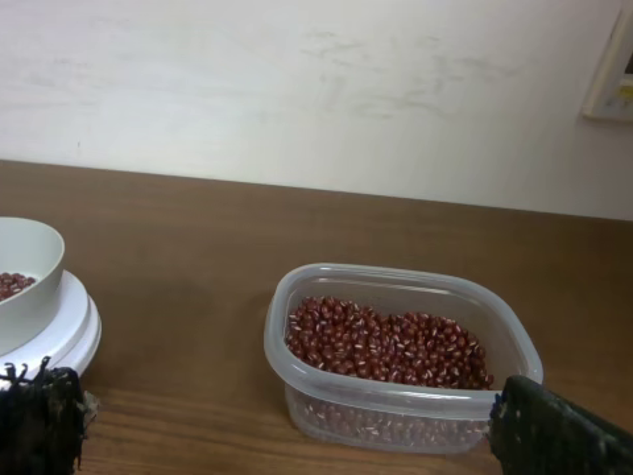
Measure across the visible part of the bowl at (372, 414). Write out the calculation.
Actual span ≈ 15.7 cm
Opposite edges: (264, 346), (542, 375)
Span in the image = √((542 - 264)² + (375 - 346)²) = 280 px
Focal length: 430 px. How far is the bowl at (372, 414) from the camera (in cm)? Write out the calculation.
Depth = focal length · actual span / span in the image = 430 · 15.7 / 280 = 24.1 cm
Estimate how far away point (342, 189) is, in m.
0.63
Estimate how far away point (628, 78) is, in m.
0.51
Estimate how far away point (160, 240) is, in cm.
47.2
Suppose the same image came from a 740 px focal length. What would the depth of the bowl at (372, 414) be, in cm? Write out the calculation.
Depth = focal length · actual span / span in the image = 740 · 15.7 / 280 = 41.5 cm
